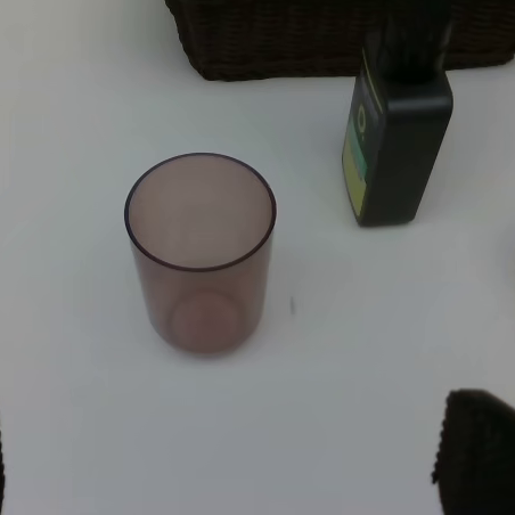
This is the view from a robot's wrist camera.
the dark basket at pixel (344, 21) side relative to gripper (left/right): Right.
L/R offset from the fingertips to the dark bottle: 0.10 m to the right.
the cup depth from viewpoint: 0.37 m.
distance from camera to the dark basket: 0.48 m.
